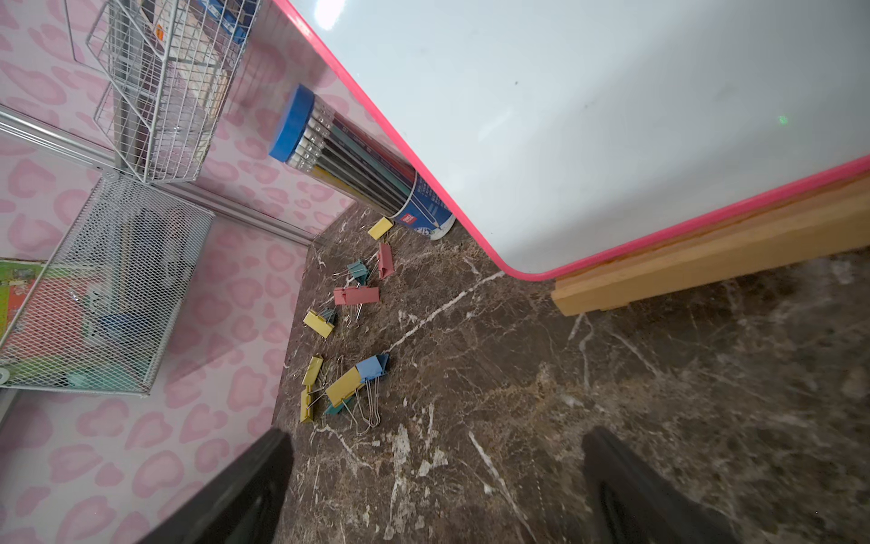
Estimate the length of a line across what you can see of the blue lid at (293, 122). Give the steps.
True size ≈ 6.4 cm
Opposite edges: (276, 158), (310, 90)
Size in pixels = √((310 - 276)² + (158 - 90)²) = 76 px
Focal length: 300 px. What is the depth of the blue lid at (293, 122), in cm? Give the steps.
Distance from the camera = focal length · true size / size in pixels = 300 · 6.4 / 76 = 25.3 cm
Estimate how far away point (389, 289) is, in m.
0.451
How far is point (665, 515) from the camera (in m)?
0.062
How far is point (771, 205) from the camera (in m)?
0.131
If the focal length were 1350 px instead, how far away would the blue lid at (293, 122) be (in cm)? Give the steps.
Distance from the camera = focal length · true size / size in pixels = 1350 · 6.4 / 76 = 113.7 cm
